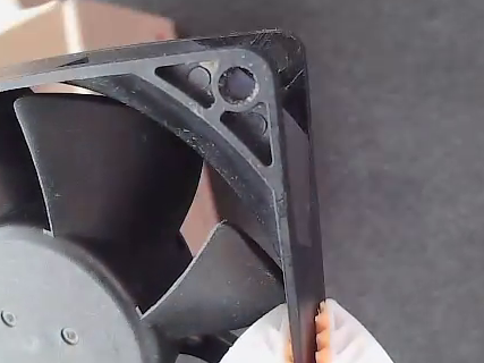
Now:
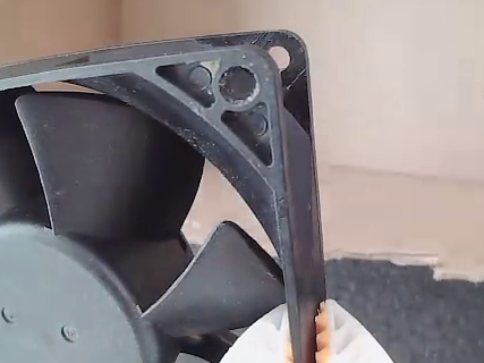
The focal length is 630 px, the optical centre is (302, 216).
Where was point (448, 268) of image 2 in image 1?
hidden
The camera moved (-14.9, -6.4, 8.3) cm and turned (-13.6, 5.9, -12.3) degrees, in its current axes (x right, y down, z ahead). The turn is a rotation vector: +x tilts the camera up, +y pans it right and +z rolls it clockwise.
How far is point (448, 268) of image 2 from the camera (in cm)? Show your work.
In image 1: hidden, so can't triangulate
Depth ≈ 24.5 cm
